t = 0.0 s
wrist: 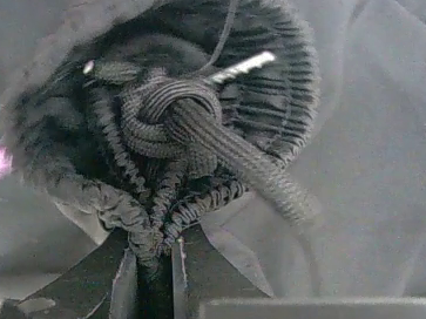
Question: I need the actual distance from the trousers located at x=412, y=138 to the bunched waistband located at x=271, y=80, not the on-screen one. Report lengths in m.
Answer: 0.199 metres or so.

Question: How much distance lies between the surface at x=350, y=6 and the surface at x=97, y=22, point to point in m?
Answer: ~0.206 metres

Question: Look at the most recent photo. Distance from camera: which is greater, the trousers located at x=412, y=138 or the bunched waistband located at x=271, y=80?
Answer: The trousers.

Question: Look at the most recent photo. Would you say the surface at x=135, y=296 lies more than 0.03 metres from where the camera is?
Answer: Yes

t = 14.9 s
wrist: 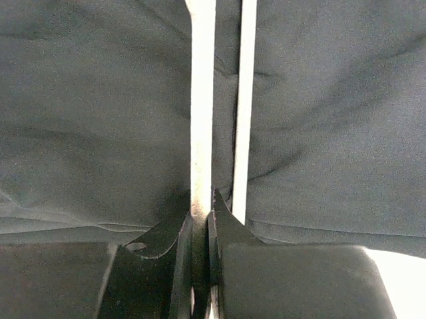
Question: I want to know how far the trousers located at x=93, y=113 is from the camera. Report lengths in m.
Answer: The depth is 0.139 metres.

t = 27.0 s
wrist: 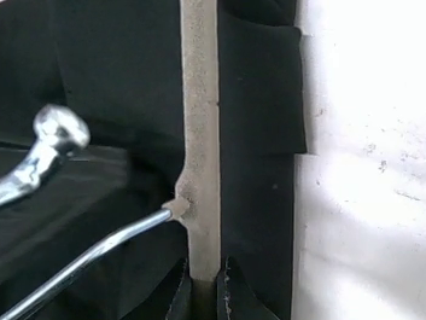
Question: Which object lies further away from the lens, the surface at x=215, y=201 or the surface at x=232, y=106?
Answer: Looks like the surface at x=232, y=106.

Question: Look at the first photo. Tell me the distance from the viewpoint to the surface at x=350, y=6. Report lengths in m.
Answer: It's roughly 0.282 metres from the lens.

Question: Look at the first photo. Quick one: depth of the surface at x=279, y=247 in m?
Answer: That's 0.303 metres.

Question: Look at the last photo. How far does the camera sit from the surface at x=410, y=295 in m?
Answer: Roughly 0.145 metres from the viewpoint.

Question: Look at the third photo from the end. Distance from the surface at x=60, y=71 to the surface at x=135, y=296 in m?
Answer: Looks like 0.069 metres.

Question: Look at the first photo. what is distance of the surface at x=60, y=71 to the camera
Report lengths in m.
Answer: Roughly 0.121 metres from the viewpoint.

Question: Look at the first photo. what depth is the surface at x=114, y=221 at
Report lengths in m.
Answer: Its depth is about 0.114 metres.

